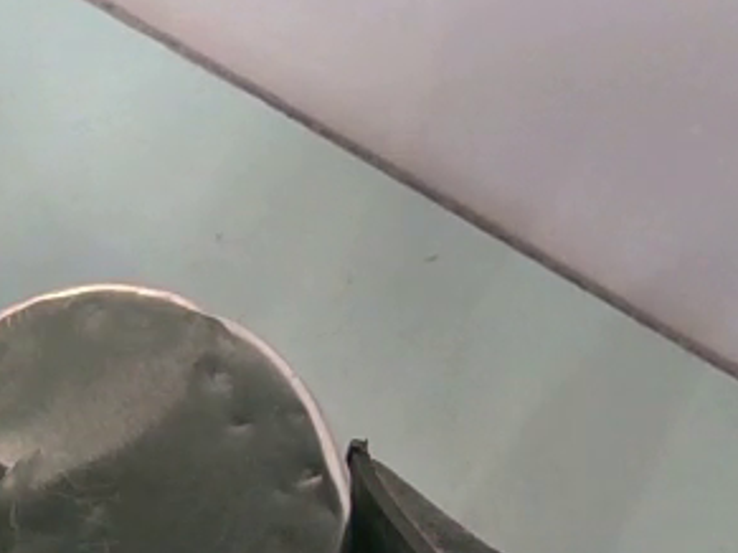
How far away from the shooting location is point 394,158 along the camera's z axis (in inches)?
20.29

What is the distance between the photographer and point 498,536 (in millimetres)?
448

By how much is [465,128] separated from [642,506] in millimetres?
170

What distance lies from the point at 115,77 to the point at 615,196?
0.224 meters

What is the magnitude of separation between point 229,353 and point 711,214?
1.166 ft

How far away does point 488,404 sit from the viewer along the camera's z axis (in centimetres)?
47.2

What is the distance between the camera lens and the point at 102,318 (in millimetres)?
125

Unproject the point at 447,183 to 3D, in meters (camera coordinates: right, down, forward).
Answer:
(0.032, -0.041, 0.511)

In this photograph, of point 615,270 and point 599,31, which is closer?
point 599,31

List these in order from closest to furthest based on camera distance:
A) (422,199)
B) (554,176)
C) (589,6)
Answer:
(589,6) → (554,176) → (422,199)

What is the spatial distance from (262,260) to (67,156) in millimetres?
100

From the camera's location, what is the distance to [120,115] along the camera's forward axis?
496mm

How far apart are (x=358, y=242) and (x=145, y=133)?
108mm

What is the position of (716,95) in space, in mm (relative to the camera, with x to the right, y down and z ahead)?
(114, -60, 409)

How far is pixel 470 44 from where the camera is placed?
1.455 ft

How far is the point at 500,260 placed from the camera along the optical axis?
0.504m

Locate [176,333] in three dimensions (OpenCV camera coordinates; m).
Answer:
(-0.023, 0.007, 0.126)

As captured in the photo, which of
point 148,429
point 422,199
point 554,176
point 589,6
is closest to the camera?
point 148,429

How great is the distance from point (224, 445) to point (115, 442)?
1.2cm

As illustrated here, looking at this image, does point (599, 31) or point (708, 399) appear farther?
point (708, 399)

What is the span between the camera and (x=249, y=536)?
0.121m

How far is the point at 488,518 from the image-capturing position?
0.450 metres

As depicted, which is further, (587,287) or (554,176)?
(587,287)
